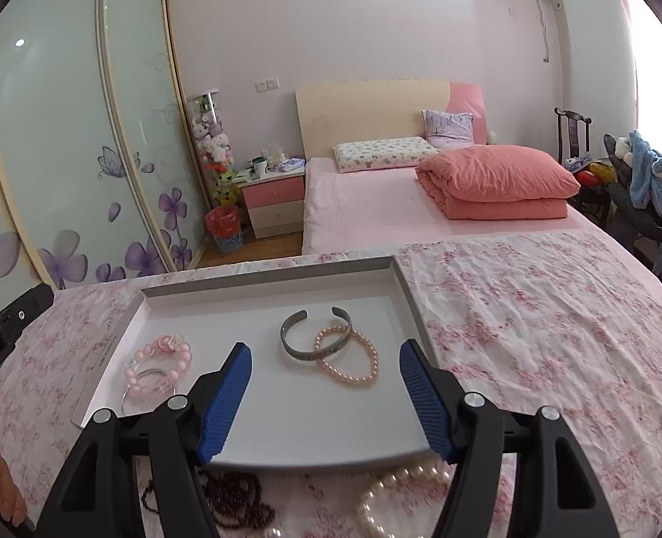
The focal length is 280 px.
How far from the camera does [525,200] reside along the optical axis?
923 millimetres

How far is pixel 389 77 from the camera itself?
171.2 cm

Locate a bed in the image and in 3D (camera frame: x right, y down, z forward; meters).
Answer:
(418,198), at (0.406, -0.332, 1.235)

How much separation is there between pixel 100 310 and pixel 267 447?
0.373 metres

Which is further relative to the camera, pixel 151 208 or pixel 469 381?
pixel 151 208

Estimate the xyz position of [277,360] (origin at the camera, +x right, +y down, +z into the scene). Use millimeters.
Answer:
(-48, 82, 240)

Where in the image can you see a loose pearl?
(273, 535)

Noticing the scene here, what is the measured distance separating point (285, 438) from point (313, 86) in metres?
2.088

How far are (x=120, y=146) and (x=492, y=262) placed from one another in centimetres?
165.1

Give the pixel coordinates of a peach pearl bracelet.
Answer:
(350, 356)

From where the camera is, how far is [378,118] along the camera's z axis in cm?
182.6

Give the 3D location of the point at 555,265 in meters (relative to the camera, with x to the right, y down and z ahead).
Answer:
(0.307, -0.007, 0.293)

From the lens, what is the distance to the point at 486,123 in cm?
178.2

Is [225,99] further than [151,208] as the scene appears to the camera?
Yes

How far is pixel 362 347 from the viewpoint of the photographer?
0.241 meters

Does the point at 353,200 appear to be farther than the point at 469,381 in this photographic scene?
Yes

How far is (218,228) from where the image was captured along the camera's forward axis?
183.8 centimetres

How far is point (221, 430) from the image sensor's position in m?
0.075

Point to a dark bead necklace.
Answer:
[232, 501]

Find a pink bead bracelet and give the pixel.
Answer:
(159, 372)

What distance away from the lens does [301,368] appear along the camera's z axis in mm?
230

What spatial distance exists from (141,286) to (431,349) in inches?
16.68

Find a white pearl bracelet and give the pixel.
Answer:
(395, 506)
